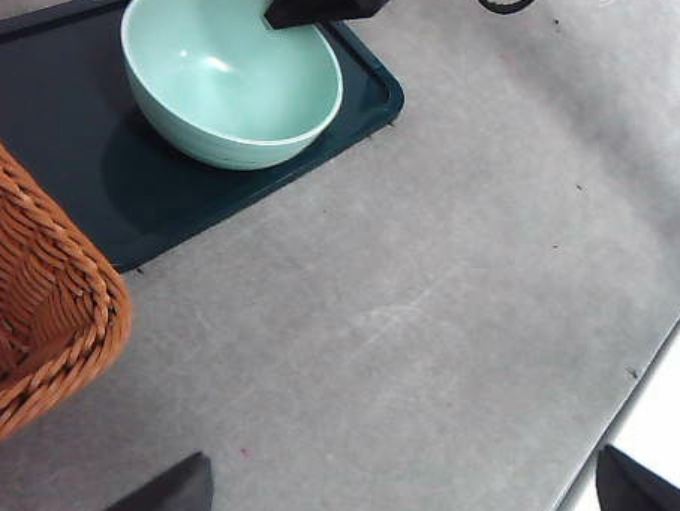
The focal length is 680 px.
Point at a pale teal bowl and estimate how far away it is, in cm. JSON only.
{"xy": [237, 90], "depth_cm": 43.6}
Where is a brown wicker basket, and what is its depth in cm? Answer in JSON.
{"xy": [21, 303], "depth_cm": 30.6}
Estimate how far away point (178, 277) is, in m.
0.369
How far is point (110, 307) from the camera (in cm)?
28.3
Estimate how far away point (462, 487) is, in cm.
38.4
